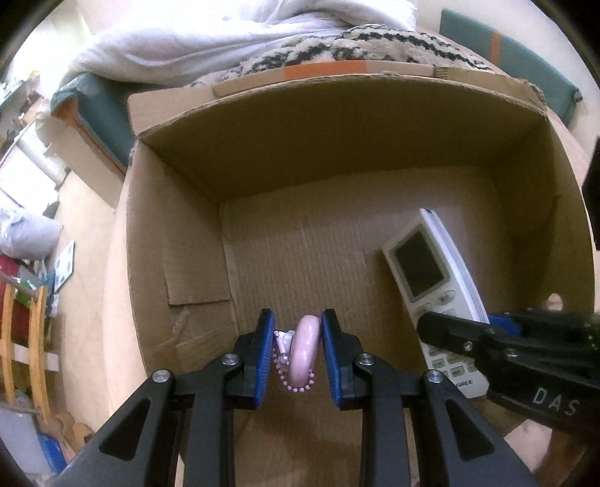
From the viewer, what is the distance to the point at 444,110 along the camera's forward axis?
9.7 cm

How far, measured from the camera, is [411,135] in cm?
12.6

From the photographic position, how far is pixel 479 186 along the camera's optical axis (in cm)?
16.9

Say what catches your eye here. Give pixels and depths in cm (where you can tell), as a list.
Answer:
- bead chain [300, 389]
- black-and-white fuzzy blanket [375, 41]
- remote [431, 277]: 12.5 cm
- white duvet [210, 41]
- open cardboard box [338, 124]: 11.1 cm

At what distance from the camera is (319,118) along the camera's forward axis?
0.104 m

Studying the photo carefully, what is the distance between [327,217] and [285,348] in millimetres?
107

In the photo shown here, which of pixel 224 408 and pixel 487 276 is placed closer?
pixel 224 408

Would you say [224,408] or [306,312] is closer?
[224,408]

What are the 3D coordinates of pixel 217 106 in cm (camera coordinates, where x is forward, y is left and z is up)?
(8.3, 3.5, 6.5)

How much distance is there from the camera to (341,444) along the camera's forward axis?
134 mm

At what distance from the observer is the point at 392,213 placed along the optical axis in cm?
17.4

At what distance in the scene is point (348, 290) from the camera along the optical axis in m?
0.169

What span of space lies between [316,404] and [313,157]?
0.178 meters

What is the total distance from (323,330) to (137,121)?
0.476 ft

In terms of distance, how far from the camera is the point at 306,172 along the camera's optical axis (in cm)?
16.3

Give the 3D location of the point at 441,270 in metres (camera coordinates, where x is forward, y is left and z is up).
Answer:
(0.119, -0.086, -0.009)

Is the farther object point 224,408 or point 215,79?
point 215,79

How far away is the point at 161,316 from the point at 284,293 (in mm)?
99
